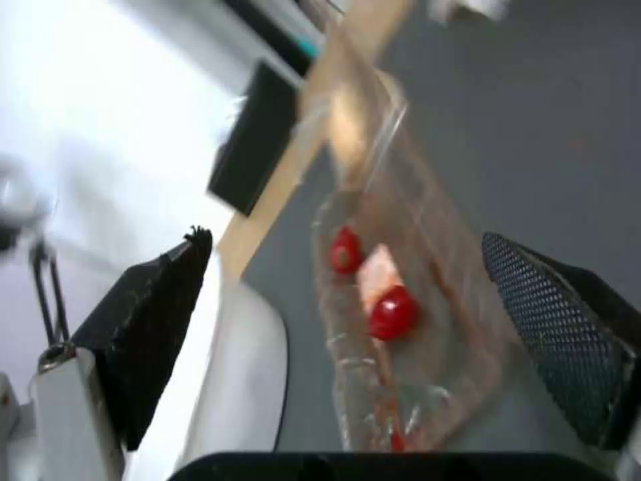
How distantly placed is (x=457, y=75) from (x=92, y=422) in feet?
0.931

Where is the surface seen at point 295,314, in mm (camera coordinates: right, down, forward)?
(-29, 64, 372)

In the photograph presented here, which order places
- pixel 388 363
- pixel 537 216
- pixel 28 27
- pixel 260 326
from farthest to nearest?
pixel 28 27 → pixel 260 326 → pixel 388 363 → pixel 537 216

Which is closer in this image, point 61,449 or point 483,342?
point 61,449

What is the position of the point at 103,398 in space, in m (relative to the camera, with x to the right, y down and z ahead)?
(-0.047, 0.026, 0.070)

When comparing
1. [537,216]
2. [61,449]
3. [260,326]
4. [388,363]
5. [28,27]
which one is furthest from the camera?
[28,27]

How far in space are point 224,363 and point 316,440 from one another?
0.092 meters

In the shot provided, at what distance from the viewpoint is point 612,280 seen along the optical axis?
0.139 m

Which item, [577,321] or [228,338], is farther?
[228,338]

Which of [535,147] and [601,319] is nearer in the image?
[601,319]

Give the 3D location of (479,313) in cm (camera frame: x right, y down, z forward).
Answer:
(9.2, 3.2, 18.6)

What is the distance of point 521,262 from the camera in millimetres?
98

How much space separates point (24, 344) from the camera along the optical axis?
0.994 m

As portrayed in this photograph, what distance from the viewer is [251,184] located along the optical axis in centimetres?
65.7

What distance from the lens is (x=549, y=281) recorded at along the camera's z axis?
0.281 ft

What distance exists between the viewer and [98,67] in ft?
2.113

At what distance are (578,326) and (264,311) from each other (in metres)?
0.274

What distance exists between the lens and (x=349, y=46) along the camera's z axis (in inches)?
19.73

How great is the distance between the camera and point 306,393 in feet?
1.009

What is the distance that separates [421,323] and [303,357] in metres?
0.148

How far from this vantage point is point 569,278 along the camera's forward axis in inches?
3.36

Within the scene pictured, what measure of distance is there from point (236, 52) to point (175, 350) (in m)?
0.829

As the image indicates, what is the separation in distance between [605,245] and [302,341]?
26.1 centimetres
